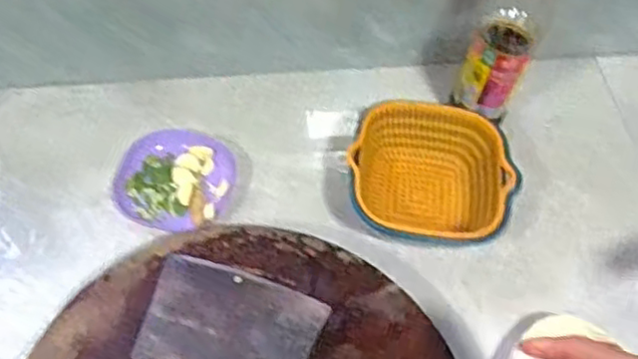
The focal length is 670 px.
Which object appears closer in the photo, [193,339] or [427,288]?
[193,339]

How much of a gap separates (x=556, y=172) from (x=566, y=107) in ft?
0.358

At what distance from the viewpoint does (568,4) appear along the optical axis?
2.851 ft

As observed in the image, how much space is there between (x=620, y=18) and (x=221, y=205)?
0.588 meters

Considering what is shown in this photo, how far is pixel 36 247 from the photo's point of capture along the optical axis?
758 millimetres

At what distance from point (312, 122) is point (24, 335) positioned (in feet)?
1.356

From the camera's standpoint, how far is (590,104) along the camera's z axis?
2.984 feet

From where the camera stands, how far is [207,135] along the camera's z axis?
0.829 m

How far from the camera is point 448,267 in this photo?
760mm

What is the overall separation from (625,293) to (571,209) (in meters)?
0.114

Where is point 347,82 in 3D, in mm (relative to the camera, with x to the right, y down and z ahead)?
(38, -129, 891)

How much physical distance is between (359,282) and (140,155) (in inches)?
12.31

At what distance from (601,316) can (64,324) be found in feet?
1.858

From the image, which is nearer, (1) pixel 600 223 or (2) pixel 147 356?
(2) pixel 147 356

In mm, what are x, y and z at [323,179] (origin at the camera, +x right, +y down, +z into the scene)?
(5, 1, 815)

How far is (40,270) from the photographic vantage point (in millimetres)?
746

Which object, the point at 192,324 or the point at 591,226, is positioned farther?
the point at 591,226

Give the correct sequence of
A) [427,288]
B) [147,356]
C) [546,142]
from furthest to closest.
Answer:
[546,142] > [427,288] > [147,356]

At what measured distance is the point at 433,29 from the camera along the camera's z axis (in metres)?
0.864

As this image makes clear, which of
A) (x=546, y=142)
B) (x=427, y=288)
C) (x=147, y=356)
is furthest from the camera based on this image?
(x=546, y=142)

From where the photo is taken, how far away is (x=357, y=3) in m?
0.838

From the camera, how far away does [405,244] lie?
2.520 feet

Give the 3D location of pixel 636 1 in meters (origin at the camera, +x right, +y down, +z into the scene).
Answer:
(0.415, -0.233, 0.877)
